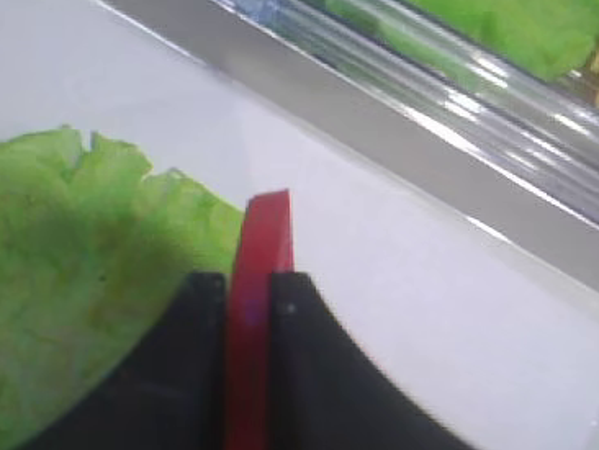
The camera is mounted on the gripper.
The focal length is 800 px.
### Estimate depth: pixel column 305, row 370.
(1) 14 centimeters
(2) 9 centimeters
(2) 9 centimeters

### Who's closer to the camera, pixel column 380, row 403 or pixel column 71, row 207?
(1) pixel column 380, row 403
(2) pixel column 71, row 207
(1) pixel column 380, row 403

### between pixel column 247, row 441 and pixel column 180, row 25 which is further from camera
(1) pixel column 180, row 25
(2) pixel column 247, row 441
(1) pixel column 180, row 25

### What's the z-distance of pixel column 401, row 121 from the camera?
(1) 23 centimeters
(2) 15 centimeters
(1) 23 centimeters

